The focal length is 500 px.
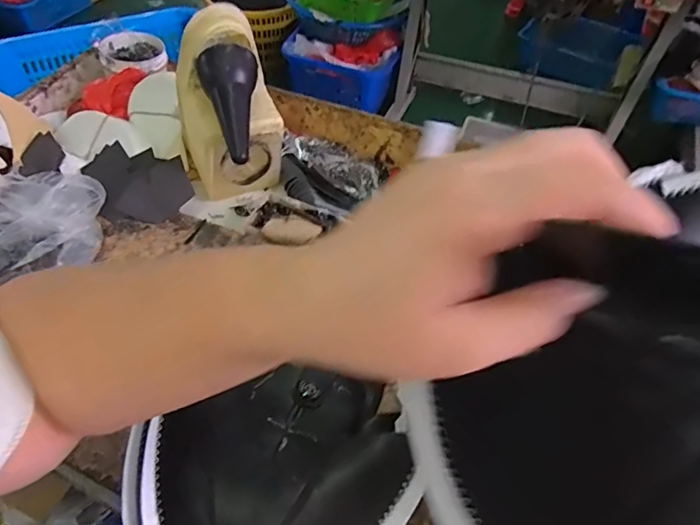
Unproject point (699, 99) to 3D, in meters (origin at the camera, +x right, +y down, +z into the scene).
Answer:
(0.945, -0.444, 1.491)

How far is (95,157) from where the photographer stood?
61.9 centimetres

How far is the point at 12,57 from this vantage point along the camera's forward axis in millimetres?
1050

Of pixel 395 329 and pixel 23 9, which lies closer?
pixel 395 329

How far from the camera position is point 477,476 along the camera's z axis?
0.867 feet

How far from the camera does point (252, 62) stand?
1.930ft

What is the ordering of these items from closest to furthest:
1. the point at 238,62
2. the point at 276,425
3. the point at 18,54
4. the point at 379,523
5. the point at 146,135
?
the point at 379,523 → the point at 276,425 → the point at 238,62 → the point at 146,135 → the point at 18,54

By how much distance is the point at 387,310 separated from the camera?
0.160 m

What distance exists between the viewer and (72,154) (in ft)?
2.061

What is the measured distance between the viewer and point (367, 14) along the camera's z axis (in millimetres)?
1720

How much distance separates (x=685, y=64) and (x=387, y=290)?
1760 mm

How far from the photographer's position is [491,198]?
0.506 feet

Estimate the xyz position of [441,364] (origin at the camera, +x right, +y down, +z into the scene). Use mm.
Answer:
(29, 33, 168)

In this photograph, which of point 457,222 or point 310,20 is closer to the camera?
point 457,222

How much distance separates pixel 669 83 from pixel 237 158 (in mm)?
1445

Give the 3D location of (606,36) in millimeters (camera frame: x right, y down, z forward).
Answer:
(980, -872, 2074)

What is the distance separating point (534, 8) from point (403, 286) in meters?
1.776

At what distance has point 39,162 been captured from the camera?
61.0cm

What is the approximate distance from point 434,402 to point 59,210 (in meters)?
0.480

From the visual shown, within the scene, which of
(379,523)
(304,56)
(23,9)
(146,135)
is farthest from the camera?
(23,9)

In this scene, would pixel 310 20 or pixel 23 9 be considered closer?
pixel 310 20

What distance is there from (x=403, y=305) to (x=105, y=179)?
21.94 inches

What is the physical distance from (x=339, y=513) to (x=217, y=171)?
1.356 ft
